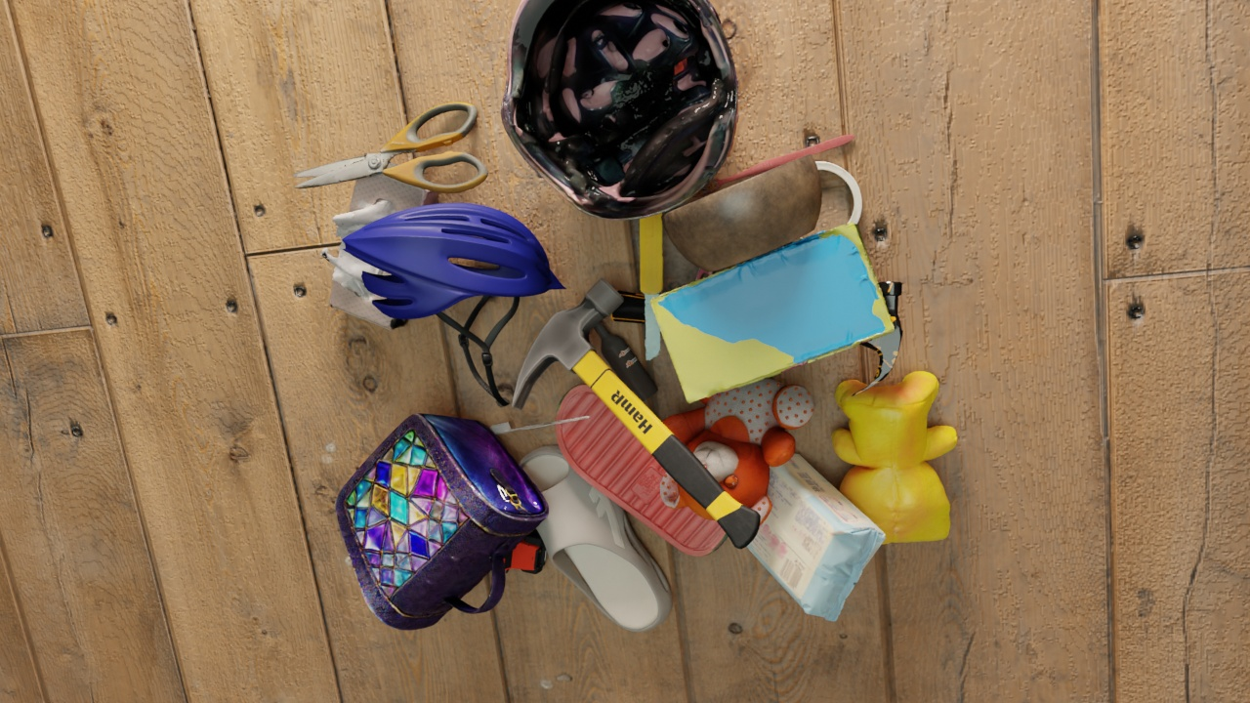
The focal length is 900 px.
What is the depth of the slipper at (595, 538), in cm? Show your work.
Opposite edges: (520, 462), (669, 612)
Physical size across the line of sight ≈ 25.4 cm
Apparent size = √((669 - 520)² + (612 - 462)²) = 211 px
Depth = focal length · physical size / apparent size = 900 · 25.4 / 211 = 108.3 cm
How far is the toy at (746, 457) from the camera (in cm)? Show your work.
Opposite edges: (663, 420), (809, 419)
Physical size across the line of sight ≈ 15.8 cm
Apparent size = √((809 - 663)² + (420 - 419)²) = 146 px
Depth = focal length · physical size / apparent size = 900 · 15.8 / 146 = 97.4 cm
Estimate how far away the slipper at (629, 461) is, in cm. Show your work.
Opposite edges: (561, 401), (707, 555)
Physical size across the line of sight ≈ 24.8 cm
Apparent size = √((707 - 561)² + (555 - 401)²) = 212 px
Depth = focal length · physical size / apparent size = 900 · 24.8 / 212 = 105.3 cm
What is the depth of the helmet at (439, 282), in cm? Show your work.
Opposite edges: (345, 237), (506, 404)
Physical size across the line of sight ≈ 25.6 cm
Apparent size = √((506 - 345)² + (404 - 237)²) = 232 px
Depth = focal length · physical size / apparent size = 900 · 25.6 / 232 = 99.3 cm
